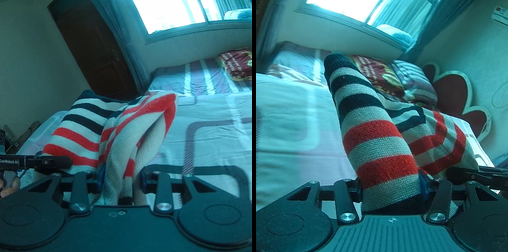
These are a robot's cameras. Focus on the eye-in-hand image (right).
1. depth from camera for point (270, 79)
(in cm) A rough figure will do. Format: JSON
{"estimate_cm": 38}
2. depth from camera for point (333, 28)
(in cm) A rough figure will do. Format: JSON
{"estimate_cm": 142}
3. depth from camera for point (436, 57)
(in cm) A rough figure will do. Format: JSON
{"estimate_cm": 210}
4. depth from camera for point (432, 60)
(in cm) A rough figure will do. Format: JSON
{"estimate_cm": 214}
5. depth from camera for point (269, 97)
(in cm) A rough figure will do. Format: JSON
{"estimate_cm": 34}
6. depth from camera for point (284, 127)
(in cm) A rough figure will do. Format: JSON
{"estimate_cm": 31}
